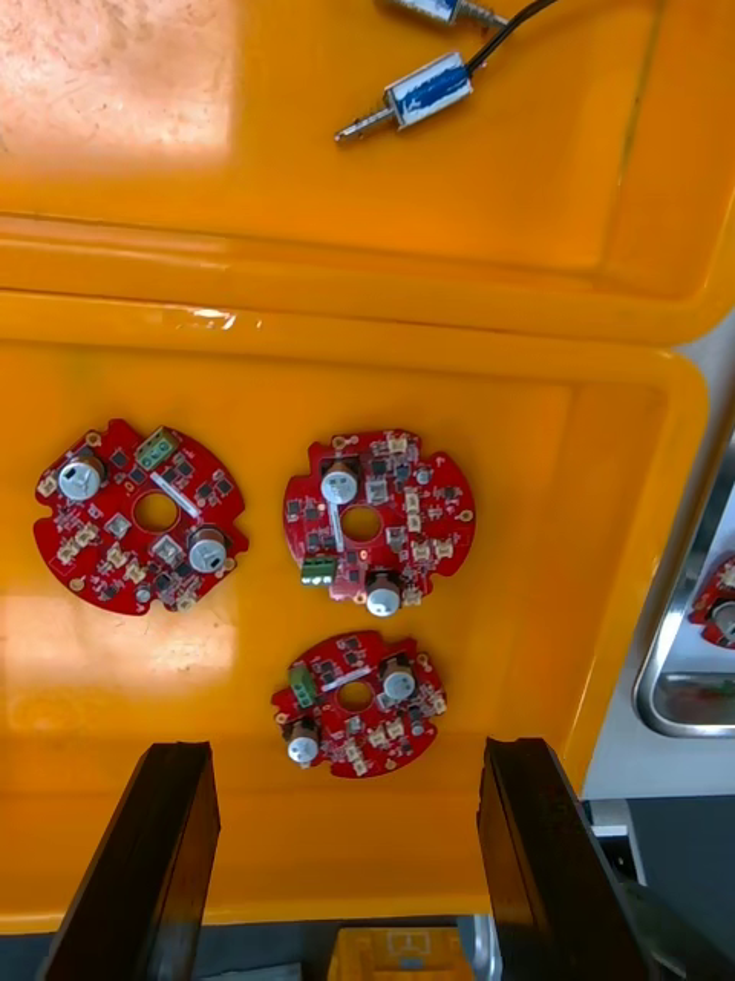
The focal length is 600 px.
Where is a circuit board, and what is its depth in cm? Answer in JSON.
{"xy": [98, 543], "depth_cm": 27.3}
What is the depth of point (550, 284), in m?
0.223
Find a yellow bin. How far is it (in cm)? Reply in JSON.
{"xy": [195, 219], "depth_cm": 23.9}
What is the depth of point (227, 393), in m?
0.265
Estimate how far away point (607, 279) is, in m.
0.249
